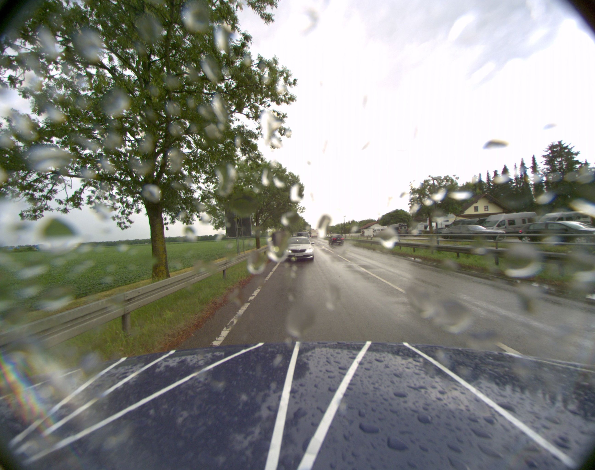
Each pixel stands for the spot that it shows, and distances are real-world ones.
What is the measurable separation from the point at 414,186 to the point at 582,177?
34.1 m

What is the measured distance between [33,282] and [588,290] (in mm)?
29681

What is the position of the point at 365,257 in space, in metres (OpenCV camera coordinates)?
(4.41, 1.33, 13.88)

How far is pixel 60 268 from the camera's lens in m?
25.5

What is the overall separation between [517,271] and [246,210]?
14.9 metres

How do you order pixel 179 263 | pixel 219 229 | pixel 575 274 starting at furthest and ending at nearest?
1. pixel 219 229
2. pixel 179 263
3. pixel 575 274

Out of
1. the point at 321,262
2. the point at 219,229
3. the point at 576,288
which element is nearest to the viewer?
the point at 576,288

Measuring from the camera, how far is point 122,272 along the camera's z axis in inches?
726

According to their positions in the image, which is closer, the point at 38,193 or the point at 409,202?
the point at 38,193

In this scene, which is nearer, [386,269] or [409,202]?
[386,269]

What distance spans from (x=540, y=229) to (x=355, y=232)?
66741 mm

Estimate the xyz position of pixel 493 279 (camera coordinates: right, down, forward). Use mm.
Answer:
(6772, 1463, 7262)

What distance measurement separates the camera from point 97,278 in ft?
53.9

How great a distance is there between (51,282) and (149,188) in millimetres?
15145

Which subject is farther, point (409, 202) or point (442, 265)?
point (409, 202)

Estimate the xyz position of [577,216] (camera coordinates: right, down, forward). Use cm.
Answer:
(3558, -271, 2661)

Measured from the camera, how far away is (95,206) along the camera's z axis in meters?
10.5

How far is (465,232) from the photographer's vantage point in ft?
61.8

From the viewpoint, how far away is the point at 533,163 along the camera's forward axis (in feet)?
142

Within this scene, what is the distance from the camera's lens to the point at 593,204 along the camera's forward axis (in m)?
24.7

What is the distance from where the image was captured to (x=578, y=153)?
4038cm

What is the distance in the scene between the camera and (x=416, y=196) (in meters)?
32.7

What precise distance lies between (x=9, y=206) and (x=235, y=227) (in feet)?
34.3
